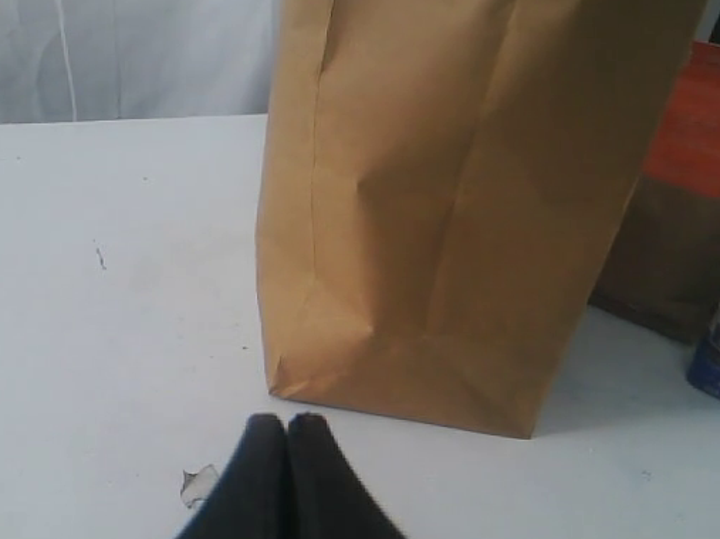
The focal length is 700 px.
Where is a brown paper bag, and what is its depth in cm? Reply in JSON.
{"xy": [465, 115], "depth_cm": 27.1}
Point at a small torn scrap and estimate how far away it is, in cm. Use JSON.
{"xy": [189, 491], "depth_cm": 32.6}
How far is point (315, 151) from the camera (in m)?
0.31
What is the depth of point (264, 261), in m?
0.39
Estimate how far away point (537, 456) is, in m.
0.37
